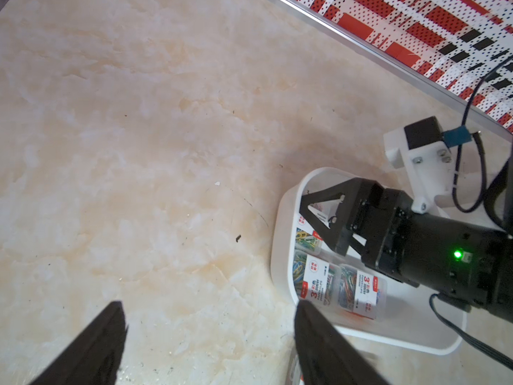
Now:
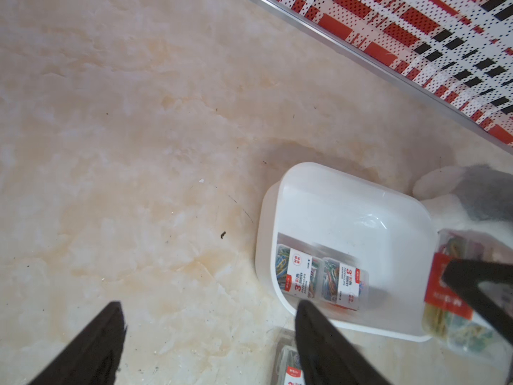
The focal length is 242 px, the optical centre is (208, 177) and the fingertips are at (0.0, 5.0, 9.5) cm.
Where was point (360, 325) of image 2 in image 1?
[376, 335]
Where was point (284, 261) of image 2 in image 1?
[301, 267]
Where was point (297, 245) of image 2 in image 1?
[314, 251]
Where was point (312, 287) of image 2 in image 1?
[328, 294]
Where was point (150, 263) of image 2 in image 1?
[166, 264]
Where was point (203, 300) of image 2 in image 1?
[217, 303]
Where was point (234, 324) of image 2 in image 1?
[248, 328]
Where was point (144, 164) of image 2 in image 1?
[161, 166]
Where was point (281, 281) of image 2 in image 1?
[297, 287]
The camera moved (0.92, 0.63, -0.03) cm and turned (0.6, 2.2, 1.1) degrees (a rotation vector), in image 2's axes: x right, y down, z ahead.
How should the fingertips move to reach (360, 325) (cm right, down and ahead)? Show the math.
In image 1: (376, 335)
Lens distortion: small
Corrected for the turn = (376, 335) rotated by (-0.6, -2.2, -1.1) degrees = (367, 331)
Parallax in x = 367 - 360 = 7 px, too small to triangulate
Depth: about 26.3 cm
Right of the camera: about 16.6 cm
Down from the camera: about 15.1 cm
Offset = (right, down, depth) - fingertips = (16.6, 15.1, 26.3) - (0.0, 5.0, 9.5) = (16.6, 10.1, 16.8) cm
Is that point where the fingertips would close? no
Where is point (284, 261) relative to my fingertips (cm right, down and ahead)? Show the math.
In image 1: (301, 267)
Lens distortion: small
Corrected for the turn = (301, 267) rotated by (-0.6, -2.2, -1.1) degrees = (293, 267)
Parallax in x = 293 - 284 = 9 px, too small to triangulate
Depth: about 29.6 cm
Right of the camera: about 9.4 cm
Down from the camera: about 9.7 cm
Offset = (right, down, depth) - fingertips = (9.4, 9.7, 29.6) - (0.0, 5.0, 9.5) = (9.4, 4.7, 20.1) cm
Is that point where the fingertips would close? no
